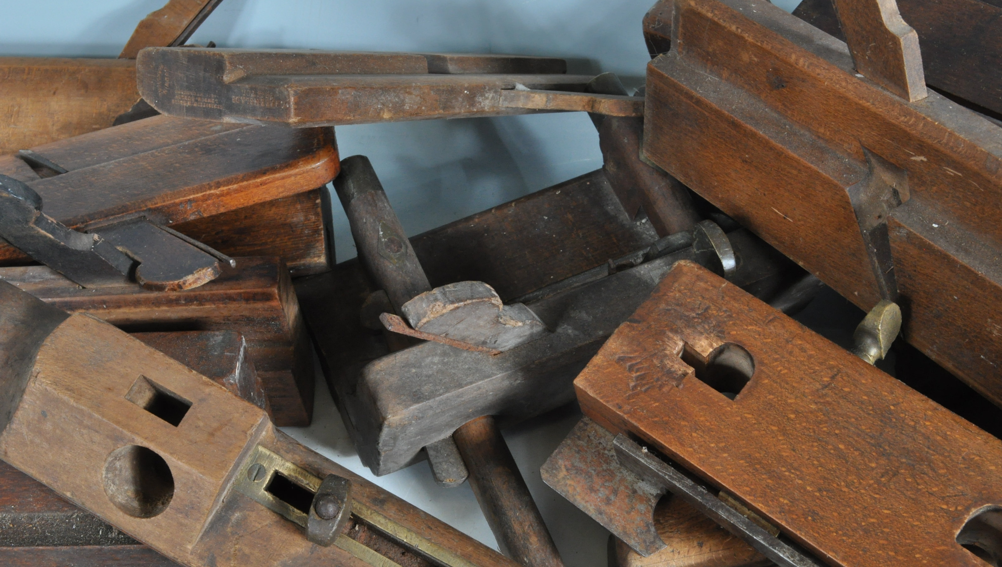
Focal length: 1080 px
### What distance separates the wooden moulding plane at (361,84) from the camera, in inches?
about 17 inches

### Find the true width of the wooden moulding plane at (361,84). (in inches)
about 1 inch

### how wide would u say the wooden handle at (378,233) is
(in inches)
about 1 inch

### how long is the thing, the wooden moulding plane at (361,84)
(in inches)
about 8 inches

